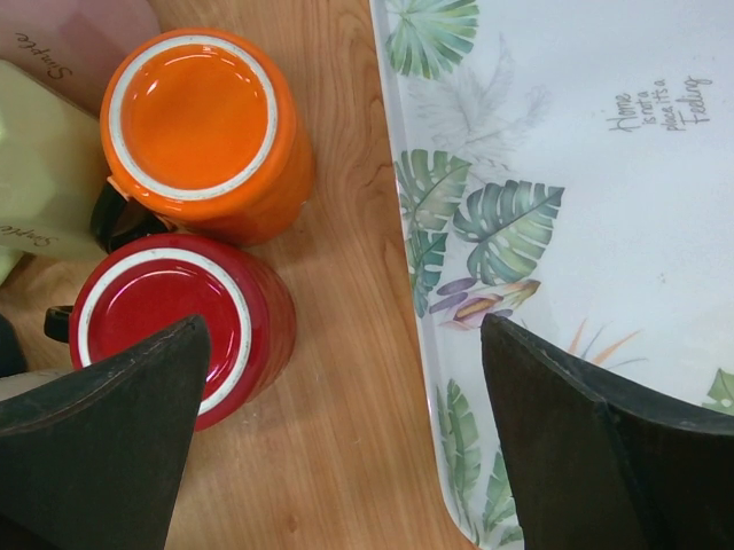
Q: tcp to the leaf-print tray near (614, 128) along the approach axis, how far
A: 16.2 cm
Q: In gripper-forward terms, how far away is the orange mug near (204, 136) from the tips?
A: 9.1 cm
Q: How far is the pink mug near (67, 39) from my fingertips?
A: 17.3 cm
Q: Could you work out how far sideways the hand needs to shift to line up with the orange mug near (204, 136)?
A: Left: 5.3 cm
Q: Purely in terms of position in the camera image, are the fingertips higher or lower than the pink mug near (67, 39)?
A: Lower
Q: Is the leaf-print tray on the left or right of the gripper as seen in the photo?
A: Right
